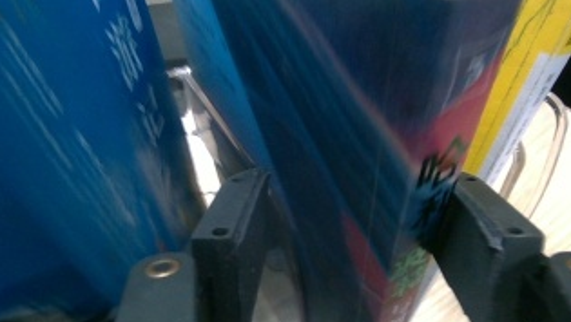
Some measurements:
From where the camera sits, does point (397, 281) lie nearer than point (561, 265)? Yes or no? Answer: no
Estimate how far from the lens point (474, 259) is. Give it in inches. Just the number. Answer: 3
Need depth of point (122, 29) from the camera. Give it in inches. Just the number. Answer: 6
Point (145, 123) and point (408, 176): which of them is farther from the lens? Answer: point (145, 123)
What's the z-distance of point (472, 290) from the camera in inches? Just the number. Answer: 3
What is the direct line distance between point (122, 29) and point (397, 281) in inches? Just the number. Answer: 5
